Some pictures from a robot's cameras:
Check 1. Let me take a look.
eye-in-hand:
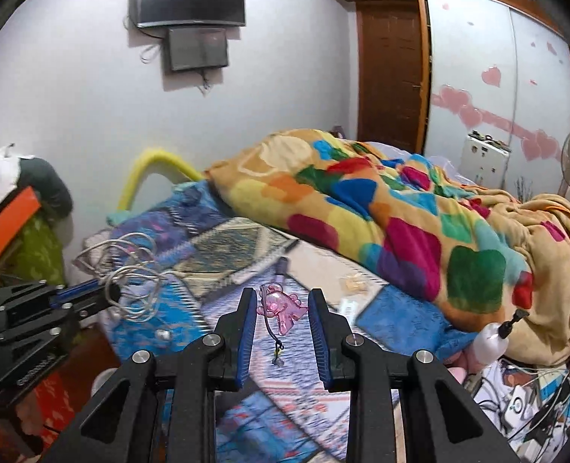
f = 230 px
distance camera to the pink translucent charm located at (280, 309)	5.1 inches
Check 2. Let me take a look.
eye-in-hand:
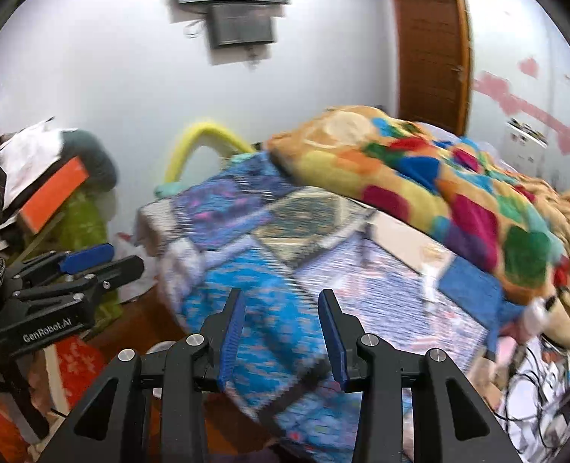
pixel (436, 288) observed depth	12.8 inches
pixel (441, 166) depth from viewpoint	19.1 inches
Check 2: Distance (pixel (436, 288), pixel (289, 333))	10.1 inches
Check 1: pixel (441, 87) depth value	50.8 inches
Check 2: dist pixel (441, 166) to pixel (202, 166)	46.9 inches
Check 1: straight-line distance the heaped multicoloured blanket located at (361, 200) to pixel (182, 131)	45.0 inches
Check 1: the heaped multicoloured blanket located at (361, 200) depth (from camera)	21.4 inches
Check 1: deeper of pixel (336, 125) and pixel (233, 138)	Pixel (336, 125)
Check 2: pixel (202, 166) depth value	49.5 inches
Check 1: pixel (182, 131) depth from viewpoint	46.8 inches
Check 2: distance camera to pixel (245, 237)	18.9 inches
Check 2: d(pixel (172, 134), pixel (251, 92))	21.5 inches
